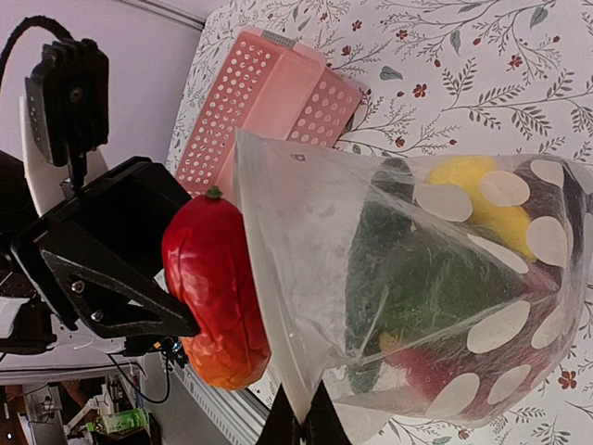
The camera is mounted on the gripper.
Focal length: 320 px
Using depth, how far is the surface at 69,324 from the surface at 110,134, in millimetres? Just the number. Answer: 683
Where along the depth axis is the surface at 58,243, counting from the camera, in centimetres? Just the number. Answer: 11.2
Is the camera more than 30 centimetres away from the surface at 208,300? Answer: no
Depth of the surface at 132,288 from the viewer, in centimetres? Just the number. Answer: 11.1
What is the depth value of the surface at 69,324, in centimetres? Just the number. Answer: 13.9
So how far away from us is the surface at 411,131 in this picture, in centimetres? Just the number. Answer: 30.3
